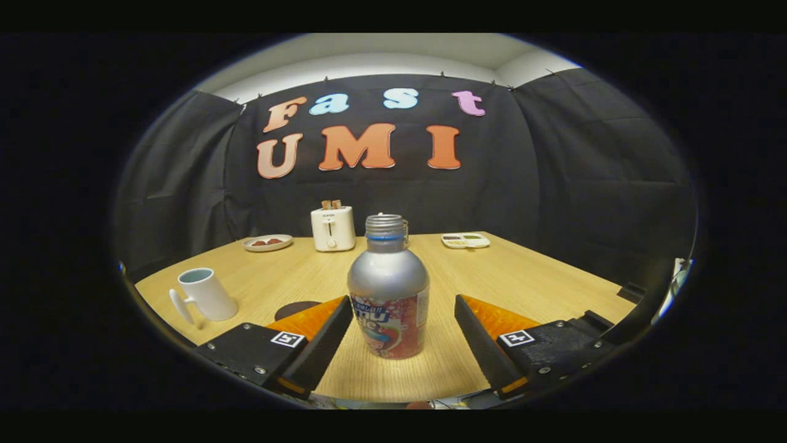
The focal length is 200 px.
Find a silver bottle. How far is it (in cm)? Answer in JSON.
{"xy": [387, 289], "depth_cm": 14.4}
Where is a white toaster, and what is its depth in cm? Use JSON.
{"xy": [332, 227], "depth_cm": 67.5}
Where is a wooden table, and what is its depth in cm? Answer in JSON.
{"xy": [528, 277], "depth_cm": 34.6}
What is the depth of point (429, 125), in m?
0.84
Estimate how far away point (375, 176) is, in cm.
89.8
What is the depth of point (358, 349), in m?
0.19
